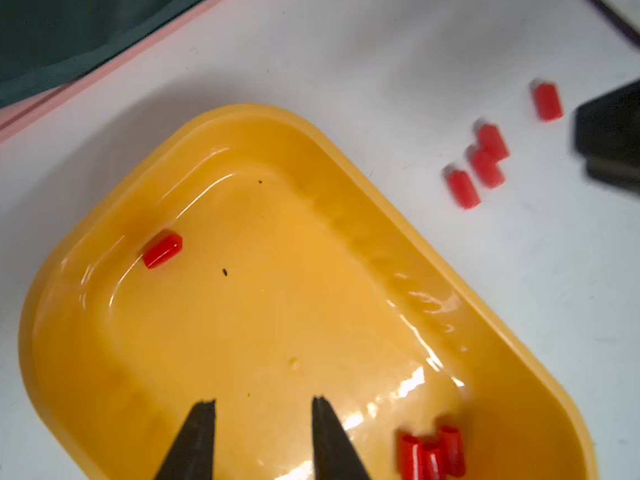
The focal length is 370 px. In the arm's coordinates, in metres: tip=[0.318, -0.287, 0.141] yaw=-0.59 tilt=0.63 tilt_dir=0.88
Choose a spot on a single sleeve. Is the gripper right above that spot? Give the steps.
Single sleeve: pixel (163, 249)
Spot straight below the gripper: (248, 332)
Gap right in the picture ≈ -0.049 m
Gap up in the picture ≈ 0.044 m
Picture right, in the arm's axes = (cos(yaw), sin(yaw)) = (cos(-0.59), sin(-0.59)) = (0.831, -0.556)
Picture up, in the arm's axes = (-sin(yaw), cos(yaw)) = (0.556, 0.831)
Move = gap right × picture right + gap up × picture up = -0.049 × (0.831, -0.556) + 0.044 × (0.556, 0.831) = (-0.016, 0.064) m
Target = tip + move = (0.318, -0.287) + (-0.016, 0.064) = (0.302, -0.223) m
Length of the move = √((-0.016)² + 0.064²) = 0.066 m
Lined up (within 0.02 m)? 0.066 ≥ 0.02, so no
